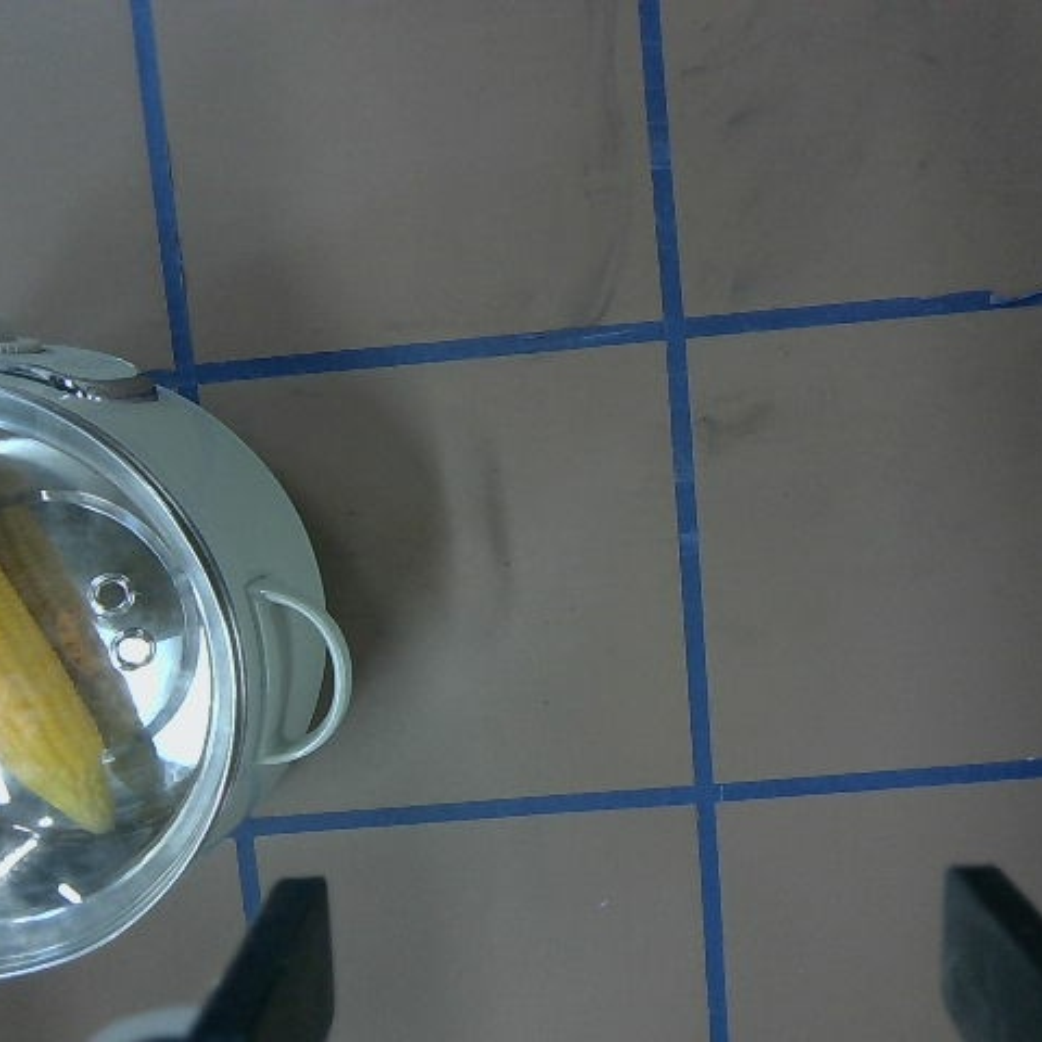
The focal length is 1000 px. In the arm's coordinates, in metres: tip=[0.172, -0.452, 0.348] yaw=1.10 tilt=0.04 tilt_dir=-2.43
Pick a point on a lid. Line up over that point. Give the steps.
Lid: pixel (44, 661)
Spot straight below the gripper: (605, 582)
Error right in the image ≈ -0.244 m
Error up in the image ≈ -0.019 m
Image right, in the arm's axes = (cos(yaw), sin(yaw)) = (cos(1.10), sin(1.10)) = (0.454, 0.891)
Image up, in the arm's axes = (-sin(yaw), cos(yaw)) = (-0.891, 0.454)
Move = error right × image right + error up × image up = -0.244 × (0.454, 0.891) + (-0.019) × (-0.891, 0.454) = (-0.094, -0.226) m
New position = tip + move = (0.172, -0.452) + (-0.094, -0.226) = (0.078, -0.678) m
Distance to move = √((-0.094)² + (-0.226)²) = 0.245 m
Lined up before moving (within 0.02 m)? 0.245 ≥ 0.02, so no
